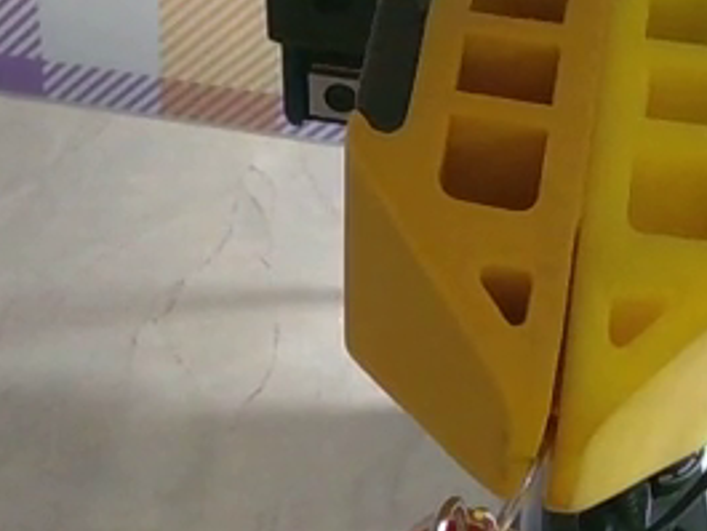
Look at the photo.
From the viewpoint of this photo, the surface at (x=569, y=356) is 0.09 m away.
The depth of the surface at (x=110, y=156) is 0.64 m.
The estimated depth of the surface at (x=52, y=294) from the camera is 0.54 m.
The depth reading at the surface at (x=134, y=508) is 0.43 m.
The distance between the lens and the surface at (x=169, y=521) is 0.43 m.
